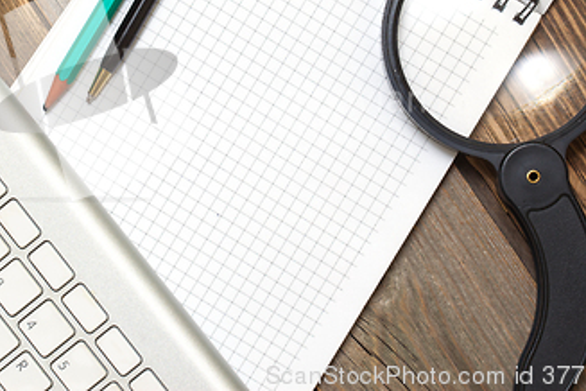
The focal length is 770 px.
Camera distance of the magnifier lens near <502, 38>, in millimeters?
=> 295 mm
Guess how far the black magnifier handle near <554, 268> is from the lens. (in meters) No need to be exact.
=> 0.29 m
